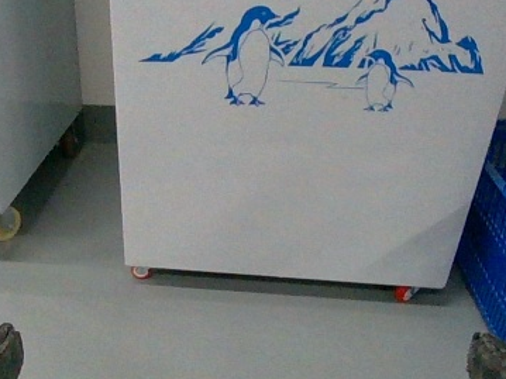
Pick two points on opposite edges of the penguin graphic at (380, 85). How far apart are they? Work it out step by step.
Real span ≈ 6.4 cm
Edges: (363, 61), (392, 101)
Span in pixels = √((392 − 363)² + (101 − 61)²) = 49 px
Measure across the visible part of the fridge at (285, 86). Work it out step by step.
Real span ≈ 49.1 cm
Edges: (116, 86), (505, 86)
Span in pixels = 505 − 116 = 389 px
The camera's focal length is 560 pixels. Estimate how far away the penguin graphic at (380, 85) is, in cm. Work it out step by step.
Distance from the camera = focal length × real span / span in pixels = 560 × 6.4 / 49 = 73.1 cm
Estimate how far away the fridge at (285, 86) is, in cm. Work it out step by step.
Distance from the camera = focal length × real span / span in pixels = 560 × 49.1 / 389 = 70.7 cm
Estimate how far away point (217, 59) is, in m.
0.718
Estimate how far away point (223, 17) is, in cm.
69.1
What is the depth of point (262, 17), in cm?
68.5
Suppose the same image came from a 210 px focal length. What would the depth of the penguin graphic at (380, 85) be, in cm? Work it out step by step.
Distance from the camera = focal length × real span / span in pixels = 210 × 6.4 / 49 = 27.4 cm
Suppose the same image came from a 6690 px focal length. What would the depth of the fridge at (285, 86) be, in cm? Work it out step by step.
Distance from the camera = focal length × real span / span in pixels = 6690 × 49.1 / 389 = 844.4 cm
